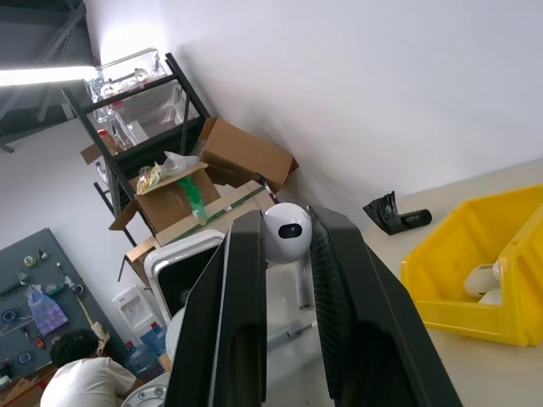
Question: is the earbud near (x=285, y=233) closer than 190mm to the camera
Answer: yes

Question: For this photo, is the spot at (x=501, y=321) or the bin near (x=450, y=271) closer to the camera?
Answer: the spot at (x=501, y=321)

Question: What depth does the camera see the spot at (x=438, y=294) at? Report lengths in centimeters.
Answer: 38.0cm

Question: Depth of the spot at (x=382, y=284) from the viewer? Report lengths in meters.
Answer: 0.066m

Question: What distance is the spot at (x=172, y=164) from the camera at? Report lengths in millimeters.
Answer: 1107mm

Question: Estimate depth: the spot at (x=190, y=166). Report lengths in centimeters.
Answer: 108.5cm

